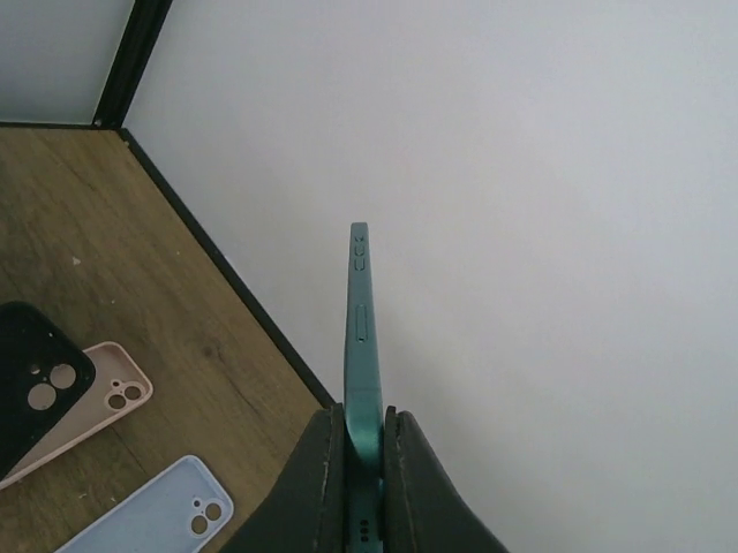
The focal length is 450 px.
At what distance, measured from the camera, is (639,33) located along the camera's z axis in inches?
14.44

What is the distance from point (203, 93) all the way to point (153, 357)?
36.7 centimetres

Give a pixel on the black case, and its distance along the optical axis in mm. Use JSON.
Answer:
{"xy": [35, 386], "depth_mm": 288}

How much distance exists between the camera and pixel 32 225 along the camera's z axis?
1.637 feet

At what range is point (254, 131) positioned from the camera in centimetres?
59.3

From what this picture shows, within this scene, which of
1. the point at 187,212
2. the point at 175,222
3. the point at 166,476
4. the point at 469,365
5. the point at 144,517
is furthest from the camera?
the point at 187,212

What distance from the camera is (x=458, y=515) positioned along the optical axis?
55 millimetres

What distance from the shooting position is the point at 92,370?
0.319m

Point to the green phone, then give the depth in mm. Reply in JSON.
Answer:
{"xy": [359, 324], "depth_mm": 117}

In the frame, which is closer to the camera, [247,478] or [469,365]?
[247,478]

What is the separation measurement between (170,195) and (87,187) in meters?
0.124

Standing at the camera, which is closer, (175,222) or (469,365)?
(469,365)

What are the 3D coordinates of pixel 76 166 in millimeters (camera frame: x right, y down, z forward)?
(-384, -146, 590)

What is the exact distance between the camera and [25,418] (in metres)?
0.278

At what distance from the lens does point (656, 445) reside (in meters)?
0.440

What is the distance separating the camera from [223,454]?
476 mm

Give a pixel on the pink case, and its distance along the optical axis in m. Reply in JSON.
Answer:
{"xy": [110, 398], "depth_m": 0.436}

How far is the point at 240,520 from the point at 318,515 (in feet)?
1.508

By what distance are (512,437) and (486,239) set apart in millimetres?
232

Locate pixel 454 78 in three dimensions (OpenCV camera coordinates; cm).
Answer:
(8.8, -19.8, 44.9)

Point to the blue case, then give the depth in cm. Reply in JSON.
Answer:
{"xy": [163, 512], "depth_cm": 40.4}
